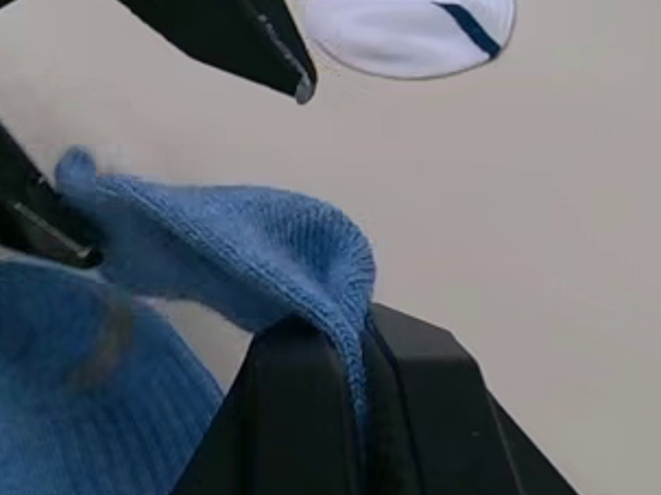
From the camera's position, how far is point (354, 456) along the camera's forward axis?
6.8 centimetres

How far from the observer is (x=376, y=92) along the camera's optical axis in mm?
304

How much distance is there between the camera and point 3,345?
200 millimetres

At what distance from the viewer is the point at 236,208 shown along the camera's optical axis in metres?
0.094

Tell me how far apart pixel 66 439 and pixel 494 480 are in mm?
140

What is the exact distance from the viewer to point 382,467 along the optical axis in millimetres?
72

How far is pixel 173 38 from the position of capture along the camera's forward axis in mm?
162

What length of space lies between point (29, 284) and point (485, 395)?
0.161 m

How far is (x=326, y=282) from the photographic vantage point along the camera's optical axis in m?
0.091

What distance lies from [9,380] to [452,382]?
147 millimetres

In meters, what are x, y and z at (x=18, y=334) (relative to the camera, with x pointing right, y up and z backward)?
(-0.076, -0.022, -0.202)

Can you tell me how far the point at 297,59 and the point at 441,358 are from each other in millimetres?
77

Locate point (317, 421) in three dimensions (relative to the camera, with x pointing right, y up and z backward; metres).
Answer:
(-0.001, -0.015, -0.071)

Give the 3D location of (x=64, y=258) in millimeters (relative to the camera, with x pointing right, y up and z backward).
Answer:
(-38, -2, -118)

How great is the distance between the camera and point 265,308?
3.65 inches

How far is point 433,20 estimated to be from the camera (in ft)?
1.077
